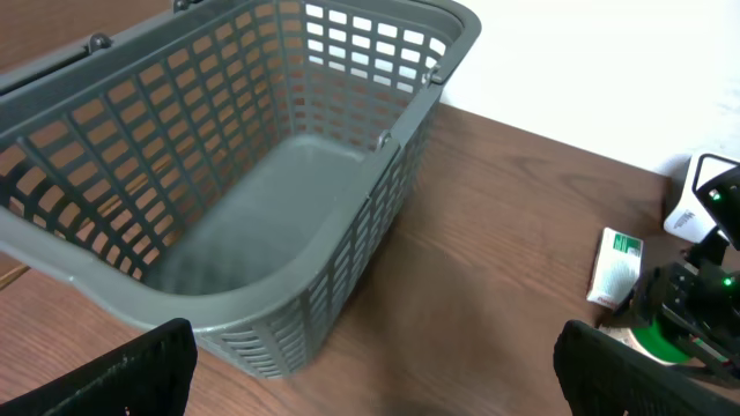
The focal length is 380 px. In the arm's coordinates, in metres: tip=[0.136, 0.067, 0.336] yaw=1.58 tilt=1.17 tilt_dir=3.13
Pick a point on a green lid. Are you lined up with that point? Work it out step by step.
Green lid: pixel (649, 335)
Going straight down, the gripper lands: below the image
Offset right in the image: about 0.291 m
Offset up in the image: about 0.112 m
Image right, in the arm's axes = (cos(yaw), sin(yaw)) = (cos(1.58), sin(1.58)) = (-0.009, 1.000)
Image up, in the arm's axes = (-sin(yaw), cos(yaw)) = (-1.000, -0.009)
Move = offset right * image right + offset up * image up = 0.291 * (-0.009, 1.000) + 0.112 * (-1.000, -0.009) = (-0.115, 0.290) m
Goal = tip + move = (0.136, 0.067) + (-0.115, 0.290) = (0.021, 0.357) m
Distance to move = sqrt((-0.115)^2 + 0.290^2) = 0.312 m
Lined up (within 0.02 m)? 0.312 >= 0.02, so no
